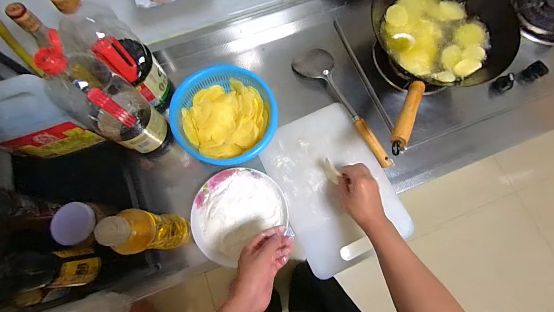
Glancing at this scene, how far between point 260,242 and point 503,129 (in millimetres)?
961

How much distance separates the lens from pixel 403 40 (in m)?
0.607

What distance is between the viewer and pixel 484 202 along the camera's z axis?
146.6 centimetres

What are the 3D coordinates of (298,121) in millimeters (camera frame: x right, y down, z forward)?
(51, -81, 632)

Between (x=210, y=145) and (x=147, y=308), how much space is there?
0.802m

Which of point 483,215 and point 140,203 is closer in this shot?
point 140,203

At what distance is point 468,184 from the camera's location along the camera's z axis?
150.0 centimetres

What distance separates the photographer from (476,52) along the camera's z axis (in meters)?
0.606

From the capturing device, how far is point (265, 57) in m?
0.706

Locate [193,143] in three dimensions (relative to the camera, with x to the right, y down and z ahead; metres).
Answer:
(-0.181, -0.026, 0.583)

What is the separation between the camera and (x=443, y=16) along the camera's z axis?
624 mm

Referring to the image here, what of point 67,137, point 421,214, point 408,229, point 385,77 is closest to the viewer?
point 67,137

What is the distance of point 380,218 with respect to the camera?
48.0cm

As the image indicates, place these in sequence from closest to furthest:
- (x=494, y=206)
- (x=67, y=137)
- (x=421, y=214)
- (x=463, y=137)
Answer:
(x=67, y=137), (x=463, y=137), (x=494, y=206), (x=421, y=214)

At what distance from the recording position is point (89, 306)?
398mm

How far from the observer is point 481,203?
4.836 ft

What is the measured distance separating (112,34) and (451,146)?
1084 mm

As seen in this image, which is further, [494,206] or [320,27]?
[494,206]

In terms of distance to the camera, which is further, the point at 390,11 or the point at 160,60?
the point at 160,60

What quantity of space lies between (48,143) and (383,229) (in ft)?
2.074

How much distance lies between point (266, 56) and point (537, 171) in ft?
4.869

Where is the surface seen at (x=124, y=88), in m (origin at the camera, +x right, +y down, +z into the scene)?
(-0.275, -0.121, 0.484)

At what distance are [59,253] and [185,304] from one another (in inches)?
33.17
